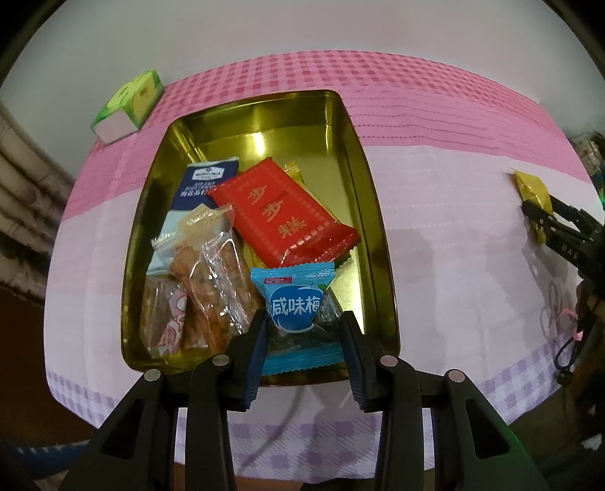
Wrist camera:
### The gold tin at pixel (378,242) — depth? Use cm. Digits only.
13.9

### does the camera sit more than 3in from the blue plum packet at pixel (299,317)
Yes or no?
yes

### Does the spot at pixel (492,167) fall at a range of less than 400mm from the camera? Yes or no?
yes

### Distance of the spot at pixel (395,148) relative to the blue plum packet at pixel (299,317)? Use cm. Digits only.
20.2

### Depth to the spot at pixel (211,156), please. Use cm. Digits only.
22.0

